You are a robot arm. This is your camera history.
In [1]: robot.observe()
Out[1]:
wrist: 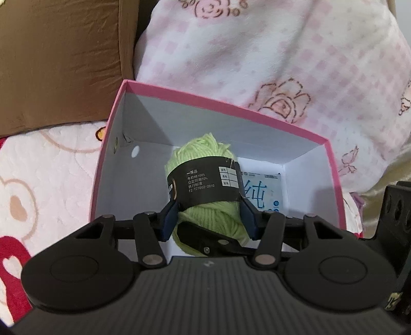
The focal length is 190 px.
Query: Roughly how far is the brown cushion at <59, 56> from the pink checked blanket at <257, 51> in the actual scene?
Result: 21.4 cm.
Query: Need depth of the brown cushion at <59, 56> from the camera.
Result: 13.0 cm.
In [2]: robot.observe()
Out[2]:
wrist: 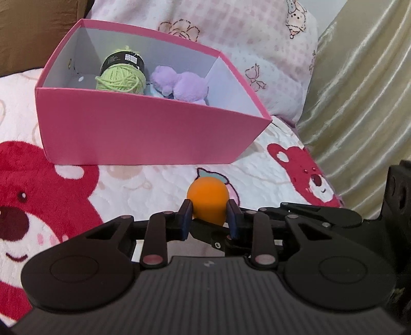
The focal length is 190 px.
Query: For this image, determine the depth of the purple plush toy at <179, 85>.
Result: 29.7 cm.
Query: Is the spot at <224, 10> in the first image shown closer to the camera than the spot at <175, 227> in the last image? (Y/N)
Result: N.
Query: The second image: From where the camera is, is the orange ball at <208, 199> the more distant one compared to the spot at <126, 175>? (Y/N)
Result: N.
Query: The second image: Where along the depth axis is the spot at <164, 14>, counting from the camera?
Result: 28.6 cm.
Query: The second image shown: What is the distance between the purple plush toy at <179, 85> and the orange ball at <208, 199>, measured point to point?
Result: 21.2 cm.
